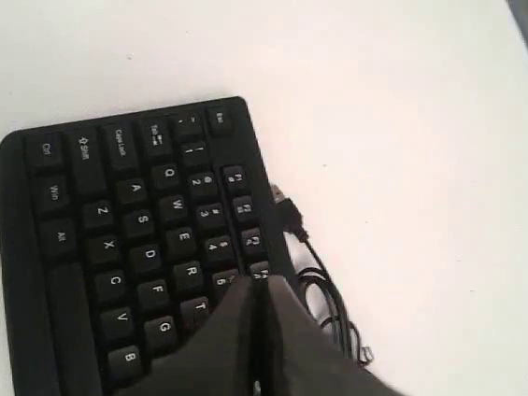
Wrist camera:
The keyboard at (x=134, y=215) within 0.1 m of the fingers' ends? Return a boolean. false
